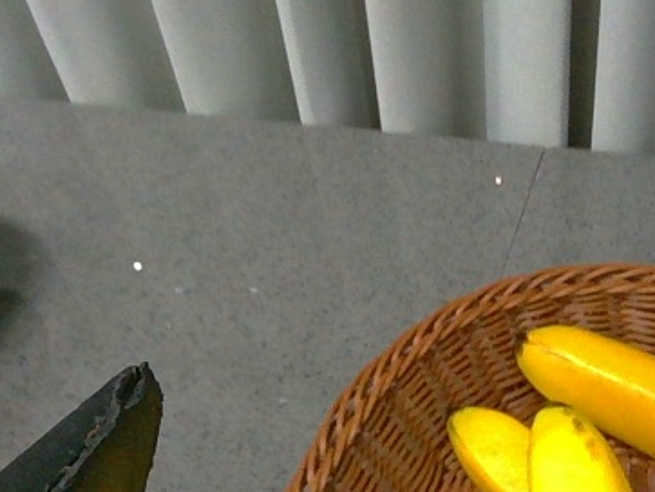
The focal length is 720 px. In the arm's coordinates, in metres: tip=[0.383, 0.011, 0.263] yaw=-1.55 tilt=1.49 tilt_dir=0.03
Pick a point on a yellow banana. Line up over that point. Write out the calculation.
Yellow banana: pixel (645, 398)
Where the gripper would land: below the picture
Offset right in the picture ≈ 0.089 m
Offset up in the picture ≈ 0.139 m
Picture right, in the arm's axes = (cos(yaw), sin(yaw)) = (cos(-1.55), sin(-1.55)) = (0.021, -1.000)
Picture up, in the arm's axes = (-sin(yaw), cos(yaw)) = (1.000, 0.021)
Move = offset right × picture right + offset up × picture up = 0.089 × (0.021, -1.000) + 0.139 × (1.000, 0.021) = (0.141, -0.086) m
Goal = tip + move = (0.383, 0.011) + (0.141, -0.086) = (0.524, -0.075) m
Distance to move = √(0.141² + (-0.086)²) = 0.165 m
Lined up to begin with (within 0.02 m)? 0.165 ≥ 0.02, so no
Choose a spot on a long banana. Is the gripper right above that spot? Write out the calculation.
Long banana: pixel (491, 442)
Where the gripper would land: below the picture
Offset right in the picture ≈ 0.022 m
Offset up in the picture ≈ 0.129 m
Picture right, in the arm's axes = (cos(yaw), sin(yaw)) = (cos(-1.55), sin(-1.55)) = (0.021, -1.000)
Picture up, in the arm's axes = (-sin(yaw), cos(yaw)) = (1.000, 0.021)
Move = offset right × picture right + offset up × picture up = 0.022 × (0.021, -1.000) + 0.129 × (1.000, 0.021) = (0.129, -0.019) m
Goal = tip + move = (0.383, 0.011) + (0.129, -0.019) = (0.512, -0.008) m
Distance to move = √(0.129² + (-0.019)²) = 0.130 m
Lined up (within 0.02 m)? 0.130 ≥ 0.02, so no
